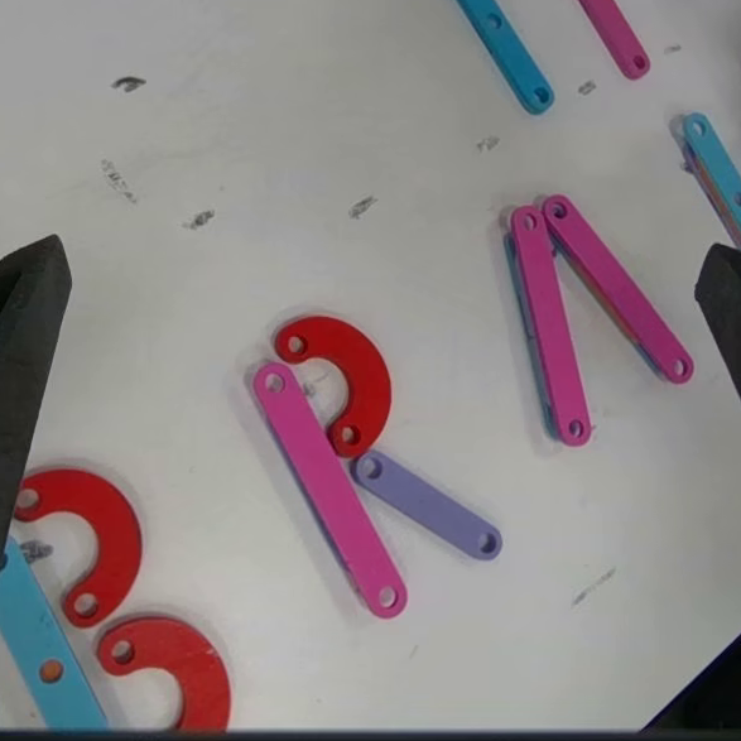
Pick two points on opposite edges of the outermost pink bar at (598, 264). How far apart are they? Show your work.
True span ≈ 12.9 cm
Endpoints: (549, 198), (685, 382)
Span in pixels = √((685 − 549)² + (382 − 198)²) = 229 px
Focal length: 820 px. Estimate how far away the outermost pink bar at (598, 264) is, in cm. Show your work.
Depth = focal length × true span / span in pixels = 820 × 12.9 / 229 = 46.2 cm
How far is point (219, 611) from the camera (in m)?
0.364
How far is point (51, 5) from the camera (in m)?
0.399
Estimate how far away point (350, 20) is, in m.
0.449
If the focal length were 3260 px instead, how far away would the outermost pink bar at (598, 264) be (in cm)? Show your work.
Depth = focal length × true span / span in pixels = 3260 × 12.9 / 229 = 183.6 cm
